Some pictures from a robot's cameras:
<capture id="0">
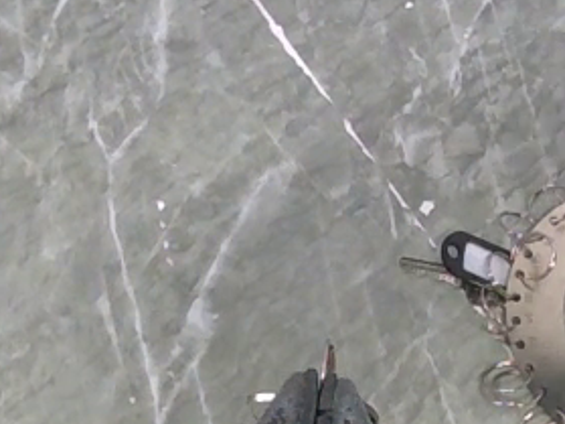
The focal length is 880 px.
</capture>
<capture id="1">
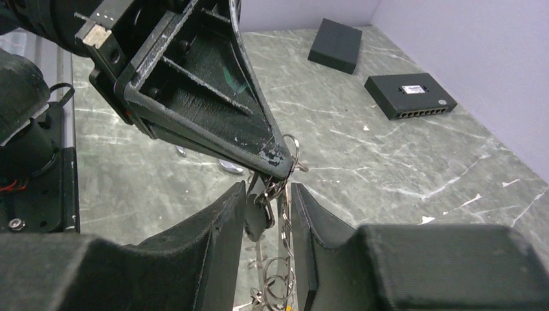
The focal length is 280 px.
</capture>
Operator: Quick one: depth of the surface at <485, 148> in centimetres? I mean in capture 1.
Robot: It's roughly 52.5 centimetres from the lens.
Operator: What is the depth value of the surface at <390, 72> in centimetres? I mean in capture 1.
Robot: Roughly 62.6 centimetres.
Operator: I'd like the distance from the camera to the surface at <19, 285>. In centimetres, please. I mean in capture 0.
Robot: Maybe 41.3 centimetres.
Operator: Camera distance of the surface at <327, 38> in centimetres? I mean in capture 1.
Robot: Approximately 61.4 centimetres.
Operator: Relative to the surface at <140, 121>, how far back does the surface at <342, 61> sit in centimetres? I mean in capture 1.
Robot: Something like 42.5 centimetres.
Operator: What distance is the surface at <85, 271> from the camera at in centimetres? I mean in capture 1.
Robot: I'd estimate 3.2 centimetres.
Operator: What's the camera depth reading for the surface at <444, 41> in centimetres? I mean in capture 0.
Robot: It's 46.6 centimetres away.
